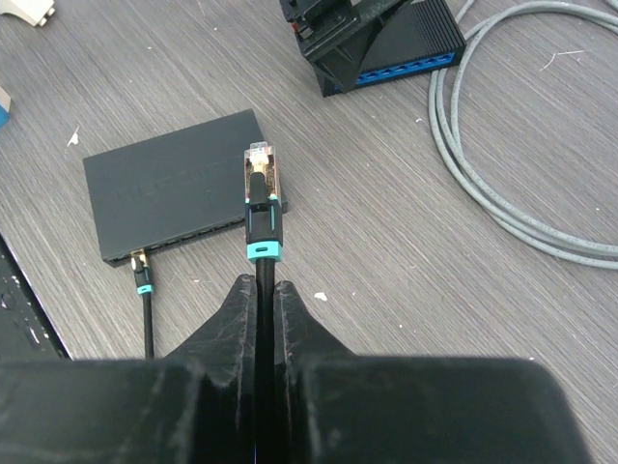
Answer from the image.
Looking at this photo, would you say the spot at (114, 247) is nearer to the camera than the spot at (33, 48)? yes
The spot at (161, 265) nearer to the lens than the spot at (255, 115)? yes
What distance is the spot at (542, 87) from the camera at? 43.2 centimeters
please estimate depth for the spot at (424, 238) 36.9 centimeters
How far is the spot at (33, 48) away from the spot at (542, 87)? 52.7 centimeters
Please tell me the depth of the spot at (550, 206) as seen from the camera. 38.6 centimeters
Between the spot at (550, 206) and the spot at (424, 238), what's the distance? 12.0 centimeters
